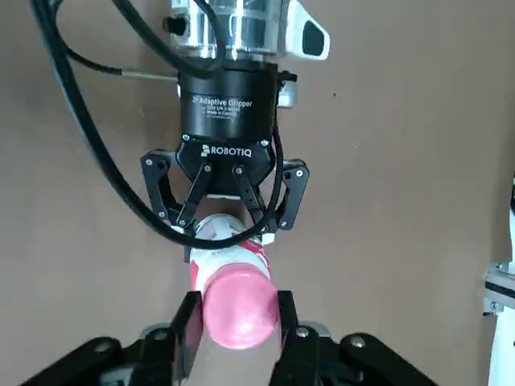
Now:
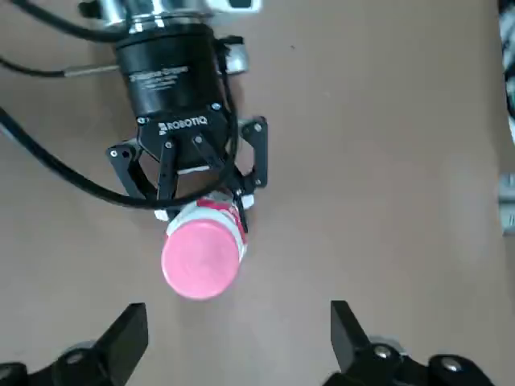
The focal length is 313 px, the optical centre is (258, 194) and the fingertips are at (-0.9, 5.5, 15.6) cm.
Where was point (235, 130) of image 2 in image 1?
[279, 173]
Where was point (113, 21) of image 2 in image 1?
[190, 42]
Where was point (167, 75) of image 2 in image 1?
[231, 106]
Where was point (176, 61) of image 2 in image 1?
[243, 95]
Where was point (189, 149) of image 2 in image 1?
[225, 177]
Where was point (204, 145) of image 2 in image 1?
[243, 178]
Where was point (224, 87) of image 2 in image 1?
[273, 123]
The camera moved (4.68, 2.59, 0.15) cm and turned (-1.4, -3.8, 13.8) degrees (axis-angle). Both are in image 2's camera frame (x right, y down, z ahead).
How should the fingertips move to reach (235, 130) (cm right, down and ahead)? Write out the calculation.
Match in image 1: (279, 173)
Lens distortion: small
Without the rotation = (279, 173) rotated by (1.4, 3.8, -13.8) degrees = (293, 158)
Parallax in x = 293 − 235 = 58 px
Pixels from centre = 293 − 258 = 35 px
Depth = (focal length × move right − pixels from centre × move ahead) / parallax = (313 × 4.68 − 35 × 0.15) / 58 = (1464.84 − 5.25) / 58 = 1459.59 / 58 = 25.2 cm
Right of the camera = (x − centre x) × depth / focal length = (235 − 258) × 25.2 / 313 = -1.9 cm
Down from the camera = (y − centre y) × depth / focal length = (130 − 194) × 25.2 / 313 = -5.2 cm
Offset = (right, down, depth) − fingertips = (-1.9, -5.2, 25.2) − (-0.9, 5.5, 15.6) = (-1.0, -10.7, 9.6) cm
If I closed now, would that point be between the fingertips? no
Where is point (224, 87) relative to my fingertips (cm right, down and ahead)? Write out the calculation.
Match in image 1: (273, 123)
Lens distortion: small
Without the rotation = (273, 123) rotated by (1.4, 3.8, -13.8) degrees = (275, 111)
Parallax in x = 275 − 224 = 51 px
Pixels from centre = 275 − 258 = 17 px
Depth = (focal length × move right − pixels from centre × move ahead) / parallax = (313 × 4.68 − 17 × 0.15) / 51 = (1464.84 − 2.55) / 51 = 1462.29 / 51 = 28.7 cm
Right of the camera ≈ -3.2 cm
Down from the camera ≈ -9.9 cm
Offset = (right, down, depth) − fingertips = (-3.2, -9.9, 28.7) − (-0.9, 5.5, 15.6) = (-2.3, -15.4, 13.1) cm
If I closed now, would that point be between the fingertips? no
